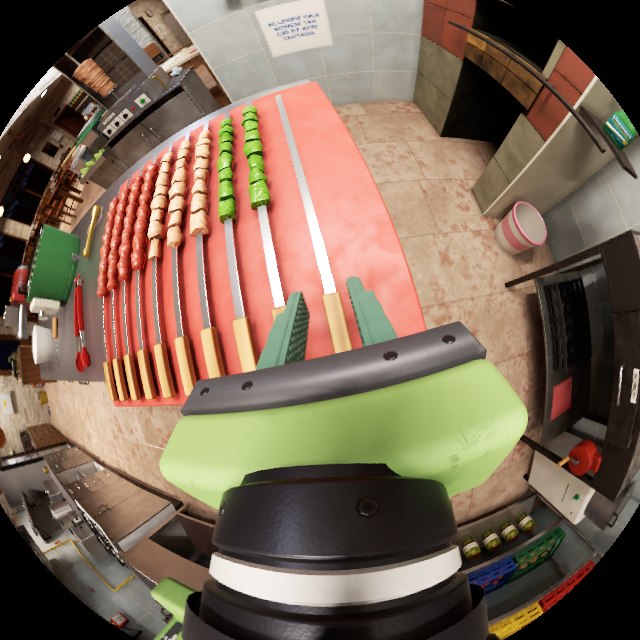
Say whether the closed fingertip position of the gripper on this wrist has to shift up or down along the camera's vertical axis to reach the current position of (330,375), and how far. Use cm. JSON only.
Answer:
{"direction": "down", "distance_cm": 3.6}

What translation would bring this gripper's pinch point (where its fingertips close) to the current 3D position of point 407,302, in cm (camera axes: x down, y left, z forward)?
(0.0, -8.9, 4.4)

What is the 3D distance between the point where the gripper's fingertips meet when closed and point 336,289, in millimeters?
61

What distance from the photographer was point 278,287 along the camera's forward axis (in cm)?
23.7

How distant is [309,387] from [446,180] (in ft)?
5.325

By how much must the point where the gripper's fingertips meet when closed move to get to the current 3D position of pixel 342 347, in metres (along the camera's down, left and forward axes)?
(0.047, -0.017, 0.039)

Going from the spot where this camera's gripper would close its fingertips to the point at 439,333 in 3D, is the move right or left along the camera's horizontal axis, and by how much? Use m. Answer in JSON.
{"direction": "right", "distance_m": 0.035}

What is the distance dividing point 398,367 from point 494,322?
4.455 feet

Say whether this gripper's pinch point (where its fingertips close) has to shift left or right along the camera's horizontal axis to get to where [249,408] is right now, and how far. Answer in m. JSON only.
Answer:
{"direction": "left", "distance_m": 0.029}

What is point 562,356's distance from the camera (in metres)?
0.639

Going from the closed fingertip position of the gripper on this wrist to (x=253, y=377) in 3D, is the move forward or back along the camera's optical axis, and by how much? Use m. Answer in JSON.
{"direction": "back", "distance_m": 0.107}

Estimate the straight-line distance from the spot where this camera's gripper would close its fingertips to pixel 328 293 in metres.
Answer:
0.048

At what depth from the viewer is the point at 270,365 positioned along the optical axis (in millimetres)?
100

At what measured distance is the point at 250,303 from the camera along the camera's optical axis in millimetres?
259

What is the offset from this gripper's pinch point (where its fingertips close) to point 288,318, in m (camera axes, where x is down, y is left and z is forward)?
(0.018, 0.026, -0.045)

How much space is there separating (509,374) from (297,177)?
145.4cm

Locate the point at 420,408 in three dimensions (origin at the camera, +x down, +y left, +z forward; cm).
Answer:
(2.1, -2.4, 4.6)

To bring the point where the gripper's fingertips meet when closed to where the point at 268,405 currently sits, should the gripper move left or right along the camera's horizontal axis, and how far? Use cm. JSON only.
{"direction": "left", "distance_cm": 2.2}

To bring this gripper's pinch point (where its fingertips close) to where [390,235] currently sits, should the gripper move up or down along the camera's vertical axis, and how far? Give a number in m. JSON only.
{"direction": "up", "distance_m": 0.079}

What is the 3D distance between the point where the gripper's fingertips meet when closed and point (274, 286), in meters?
0.079
